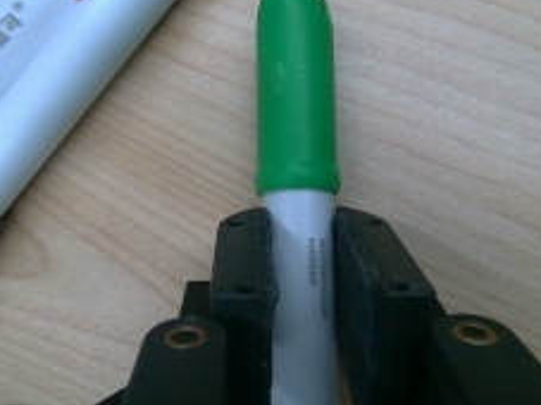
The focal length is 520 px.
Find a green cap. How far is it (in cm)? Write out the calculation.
Position in the image: (296, 163)
Opposite edges: (258, 83), (332, 83)
Size in the image = 332 - 258 = 74 px
Physical size ≈ 1.3 cm
Depth = focal length * physical size / size in the image = 520 * 1.3 / 74 = 9.1 cm
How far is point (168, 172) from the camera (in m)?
0.12
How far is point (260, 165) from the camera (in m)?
0.09
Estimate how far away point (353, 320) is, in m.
0.08
